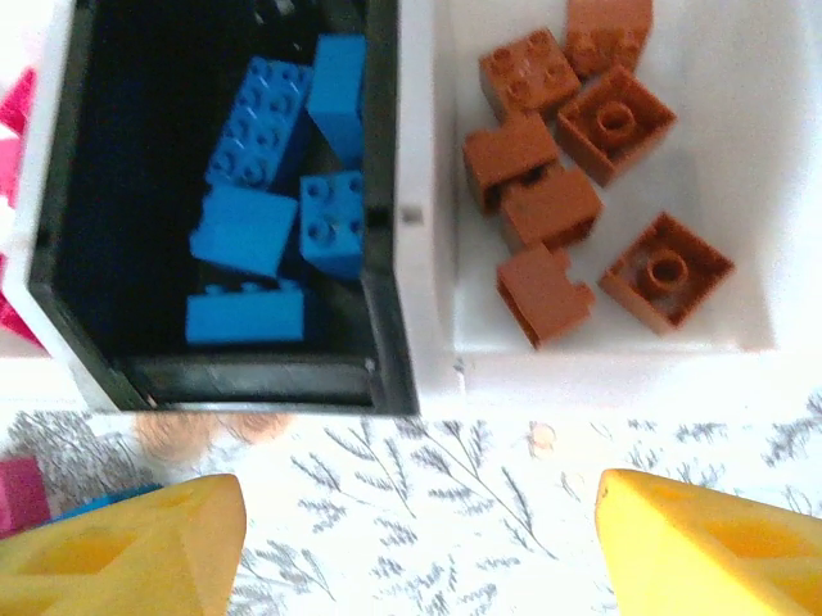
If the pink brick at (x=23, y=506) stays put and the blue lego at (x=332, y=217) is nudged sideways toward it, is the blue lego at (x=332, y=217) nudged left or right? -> left
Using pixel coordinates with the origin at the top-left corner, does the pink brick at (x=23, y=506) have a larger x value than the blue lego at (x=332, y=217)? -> no
